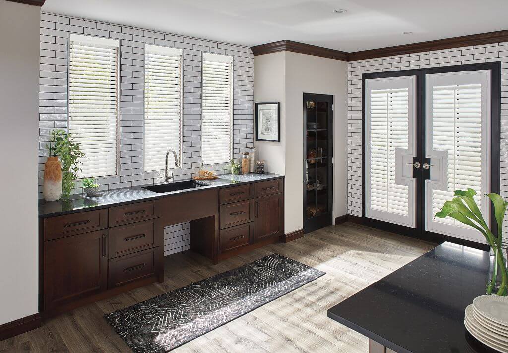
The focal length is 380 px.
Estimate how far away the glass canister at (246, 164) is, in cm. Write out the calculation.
Endpoints: (246, 152), (245, 173)
True size ≈ 30.9 cm
Size in the image = √((246 − 245)² + (173 − 152)²) = 21 px
Depth = focal length × true size ÷ size in the image = 380 × 30.9 ÷ 21 = 559.1 cm
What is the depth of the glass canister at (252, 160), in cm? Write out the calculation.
Endpoints: (252, 147), (252, 172)
True size ≈ 37.4 cm
Size in the image = 172 − 147 = 25 px
Depth = focal length × true size ÷ size in the image = 380 × 37.4 ÷ 25 = 568.5 cm
